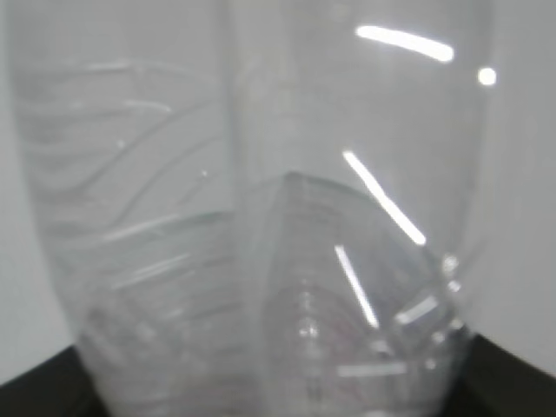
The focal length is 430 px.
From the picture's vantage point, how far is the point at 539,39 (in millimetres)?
299

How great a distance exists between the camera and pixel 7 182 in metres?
0.341

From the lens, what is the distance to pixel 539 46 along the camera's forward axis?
0.979ft

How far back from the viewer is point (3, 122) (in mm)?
342

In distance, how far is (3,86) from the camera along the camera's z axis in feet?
1.130

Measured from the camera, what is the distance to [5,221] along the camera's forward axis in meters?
0.336

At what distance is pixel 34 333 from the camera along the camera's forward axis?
33.0 centimetres

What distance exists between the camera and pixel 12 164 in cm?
34.4

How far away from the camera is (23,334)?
0.327 meters
